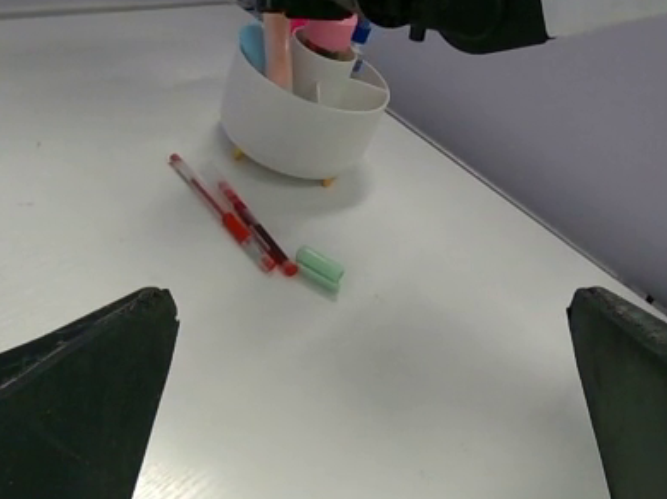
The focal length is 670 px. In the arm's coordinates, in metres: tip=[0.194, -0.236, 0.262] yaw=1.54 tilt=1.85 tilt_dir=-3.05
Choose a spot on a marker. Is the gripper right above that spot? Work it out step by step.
Marker: at (230, 221)
Where the gripper would land: below the image
Gap right in the image ≈ -0.042 m
Gap up in the image ≈ 0.341 m
Image right, in the arm's axes = (cos(yaw), sin(yaw)) = (cos(1.54), sin(1.54)) = (0.031, 1.000)
Image up, in the arm's axes = (-sin(yaw), cos(yaw)) = (-1.000, 0.031)
Move = gap right × image right + gap up × image up = -0.042 × (0.031, 1.000) + 0.341 × (-1.000, 0.031) = (-0.342, -0.031) m
New position = tip + move = (0.194, -0.236) + (-0.342, -0.031) = (-0.148, -0.267) m
Length of the move = √((-0.342)² + (-0.031)²) = 0.343 m
Lined up (within 0.02 m)? 0.343 ≥ 0.02, so no
